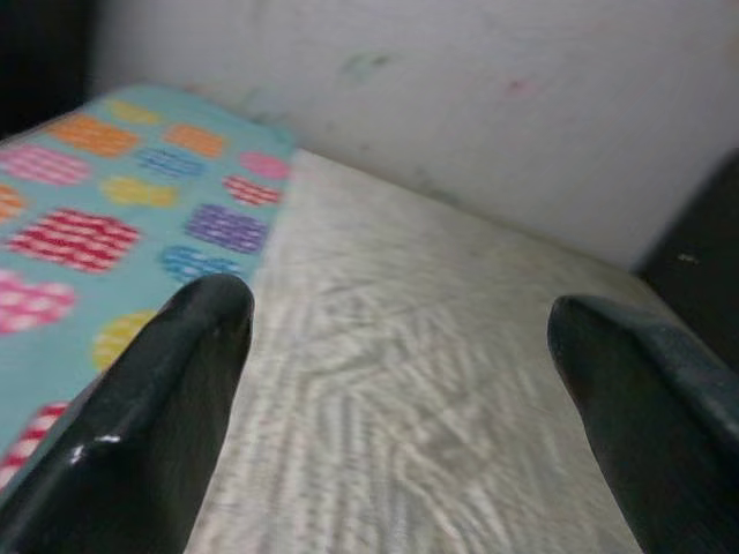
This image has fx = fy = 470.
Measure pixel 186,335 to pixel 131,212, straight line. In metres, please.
Just about 0.799 metres.
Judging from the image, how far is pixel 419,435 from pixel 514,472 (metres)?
They're about 0.141 metres apart.
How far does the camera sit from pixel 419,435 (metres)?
Estimated at 0.622 metres.
